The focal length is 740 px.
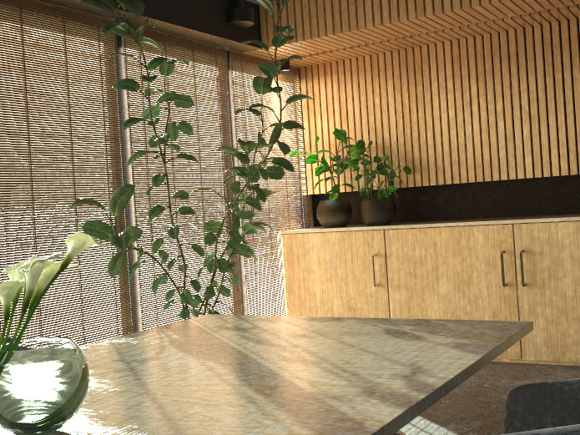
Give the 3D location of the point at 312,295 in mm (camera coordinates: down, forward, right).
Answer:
(804, 7606, 231)

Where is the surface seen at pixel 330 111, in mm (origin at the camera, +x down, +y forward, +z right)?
(-1161, 8085, 439)

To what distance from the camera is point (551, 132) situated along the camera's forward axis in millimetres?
6892

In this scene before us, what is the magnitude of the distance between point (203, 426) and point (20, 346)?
24.1 inches

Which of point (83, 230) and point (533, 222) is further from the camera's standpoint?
point (533, 222)

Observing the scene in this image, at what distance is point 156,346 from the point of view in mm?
3284

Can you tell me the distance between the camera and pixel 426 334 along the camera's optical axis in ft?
10.3

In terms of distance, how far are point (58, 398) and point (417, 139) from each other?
605 centimetres

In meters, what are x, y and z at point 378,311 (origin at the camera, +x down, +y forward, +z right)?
(0.92, 7.23, 0.86)

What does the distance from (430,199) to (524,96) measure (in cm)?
143

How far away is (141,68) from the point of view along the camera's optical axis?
605 cm

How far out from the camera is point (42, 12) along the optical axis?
5208 mm

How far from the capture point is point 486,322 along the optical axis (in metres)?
3.34

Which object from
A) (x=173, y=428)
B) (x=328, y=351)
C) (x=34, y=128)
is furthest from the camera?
(x=34, y=128)

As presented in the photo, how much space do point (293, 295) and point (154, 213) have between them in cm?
255

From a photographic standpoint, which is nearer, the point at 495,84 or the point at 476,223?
the point at 476,223

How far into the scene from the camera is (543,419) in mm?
2518

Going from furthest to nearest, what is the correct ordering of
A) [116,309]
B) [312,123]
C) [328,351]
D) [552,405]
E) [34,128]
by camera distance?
[312,123]
[116,309]
[34,128]
[328,351]
[552,405]

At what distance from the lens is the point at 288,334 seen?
3380mm

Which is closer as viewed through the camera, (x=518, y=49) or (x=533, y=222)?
(x=533, y=222)

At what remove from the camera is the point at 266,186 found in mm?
7580

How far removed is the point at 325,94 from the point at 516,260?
2848 mm

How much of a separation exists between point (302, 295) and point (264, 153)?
1.51m
